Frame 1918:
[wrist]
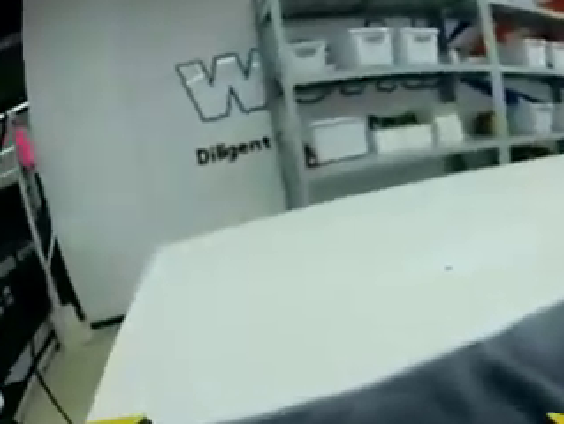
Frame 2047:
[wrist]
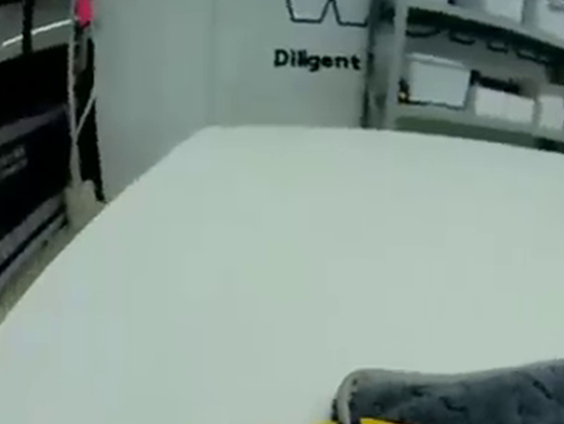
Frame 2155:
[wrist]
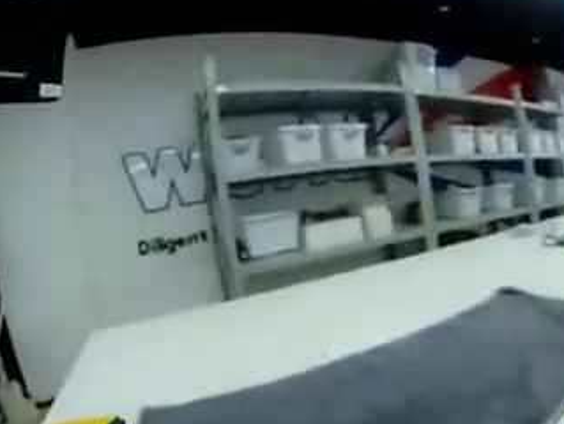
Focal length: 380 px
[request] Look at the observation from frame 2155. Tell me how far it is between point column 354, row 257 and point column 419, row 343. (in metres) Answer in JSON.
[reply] {"result_m": 2.614}
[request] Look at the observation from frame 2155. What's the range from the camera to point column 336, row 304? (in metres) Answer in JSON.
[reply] {"result_m": 0.873}
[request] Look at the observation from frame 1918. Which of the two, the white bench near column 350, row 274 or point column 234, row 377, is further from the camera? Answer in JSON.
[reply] {"result": "white bench near column 350, row 274"}
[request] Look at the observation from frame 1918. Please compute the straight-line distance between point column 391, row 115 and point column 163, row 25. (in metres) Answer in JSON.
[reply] {"result_m": 1.839}
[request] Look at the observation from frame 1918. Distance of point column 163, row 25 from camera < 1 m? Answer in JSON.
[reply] {"result": false}
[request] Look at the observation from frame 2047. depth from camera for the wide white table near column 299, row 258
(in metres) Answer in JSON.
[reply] {"result_m": 0.242}
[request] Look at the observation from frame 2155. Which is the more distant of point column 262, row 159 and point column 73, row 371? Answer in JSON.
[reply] {"result": "point column 262, row 159"}
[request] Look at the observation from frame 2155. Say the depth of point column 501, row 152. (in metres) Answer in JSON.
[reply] {"result_m": 3.080}
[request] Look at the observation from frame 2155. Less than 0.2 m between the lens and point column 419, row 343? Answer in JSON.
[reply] {"result": false}
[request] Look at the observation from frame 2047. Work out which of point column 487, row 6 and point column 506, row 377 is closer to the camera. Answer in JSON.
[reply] {"result": "point column 506, row 377"}
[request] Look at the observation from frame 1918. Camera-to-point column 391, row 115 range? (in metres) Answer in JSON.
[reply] {"result_m": 2.796}
